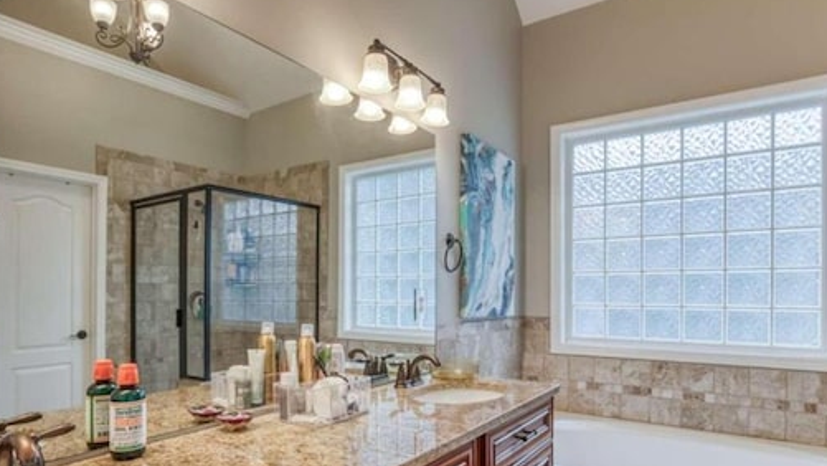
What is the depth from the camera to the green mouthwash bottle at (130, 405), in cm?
111.3
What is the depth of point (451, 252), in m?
2.570
